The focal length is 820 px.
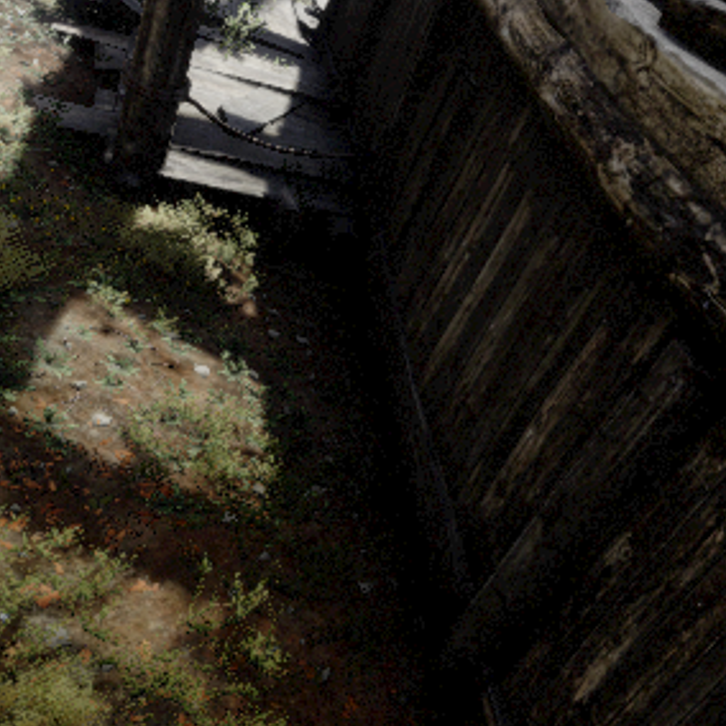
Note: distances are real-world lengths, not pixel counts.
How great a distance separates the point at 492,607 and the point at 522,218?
2.41 meters

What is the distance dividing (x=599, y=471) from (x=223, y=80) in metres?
7.60

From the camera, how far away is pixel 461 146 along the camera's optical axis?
628cm

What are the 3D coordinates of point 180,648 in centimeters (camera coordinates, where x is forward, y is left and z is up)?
(423, 85, -141)

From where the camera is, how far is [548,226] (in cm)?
476

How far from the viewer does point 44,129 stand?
7.61 meters

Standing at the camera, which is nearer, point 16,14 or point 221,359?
point 221,359

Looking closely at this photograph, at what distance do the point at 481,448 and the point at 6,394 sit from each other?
9.03 feet

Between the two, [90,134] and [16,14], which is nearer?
[90,134]

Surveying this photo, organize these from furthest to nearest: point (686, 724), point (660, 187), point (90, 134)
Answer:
point (90, 134) > point (660, 187) > point (686, 724)

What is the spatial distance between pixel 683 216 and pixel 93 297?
4.32 metres

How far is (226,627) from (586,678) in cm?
192

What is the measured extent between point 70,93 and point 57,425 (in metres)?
4.61

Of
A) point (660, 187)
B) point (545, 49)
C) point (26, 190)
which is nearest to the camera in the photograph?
point (660, 187)

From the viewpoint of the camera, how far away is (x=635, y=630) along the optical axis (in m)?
3.23

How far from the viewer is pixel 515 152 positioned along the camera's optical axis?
5415 millimetres

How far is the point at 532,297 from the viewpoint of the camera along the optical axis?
4.74 meters

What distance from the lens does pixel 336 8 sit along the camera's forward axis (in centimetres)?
1142

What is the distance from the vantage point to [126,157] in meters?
7.51

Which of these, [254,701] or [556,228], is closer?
[254,701]

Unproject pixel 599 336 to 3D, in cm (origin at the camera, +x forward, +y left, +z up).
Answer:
(401, -122, 14)

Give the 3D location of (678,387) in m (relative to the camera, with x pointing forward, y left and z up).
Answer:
(3.22, -1.32, -0.10)

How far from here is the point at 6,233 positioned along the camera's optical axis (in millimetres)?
5973
